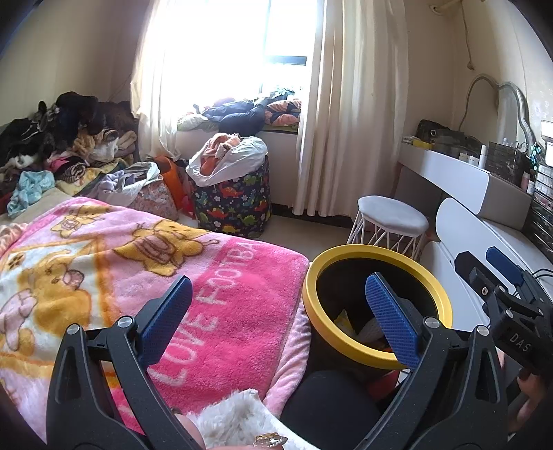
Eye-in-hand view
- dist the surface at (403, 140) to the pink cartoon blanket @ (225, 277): 141.0 centimeters
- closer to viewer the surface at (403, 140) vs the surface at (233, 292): the surface at (233, 292)
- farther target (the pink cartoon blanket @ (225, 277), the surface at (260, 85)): the surface at (260, 85)
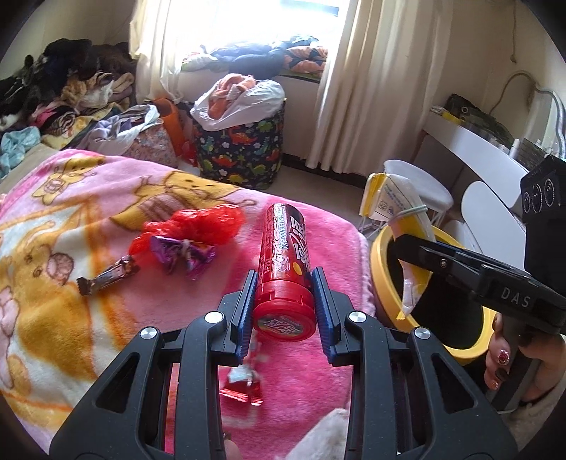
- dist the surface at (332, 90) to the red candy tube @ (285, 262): 120.5 centimeters
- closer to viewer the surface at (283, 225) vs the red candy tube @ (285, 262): the red candy tube @ (285, 262)
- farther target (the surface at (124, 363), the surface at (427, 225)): the surface at (427, 225)
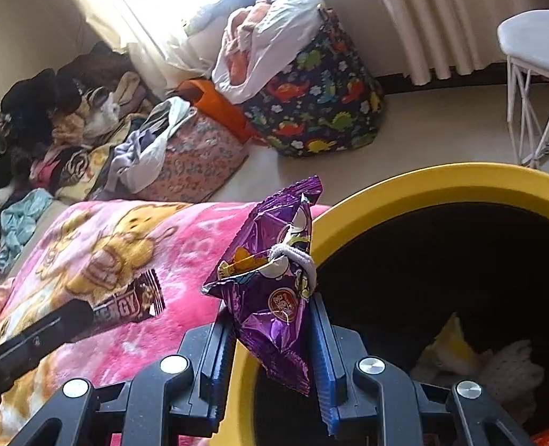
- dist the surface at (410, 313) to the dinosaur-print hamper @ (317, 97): 90.5 centimeters
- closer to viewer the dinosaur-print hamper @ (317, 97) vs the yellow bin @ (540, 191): the yellow bin
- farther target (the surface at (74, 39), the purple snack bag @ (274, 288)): the surface at (74, 39)
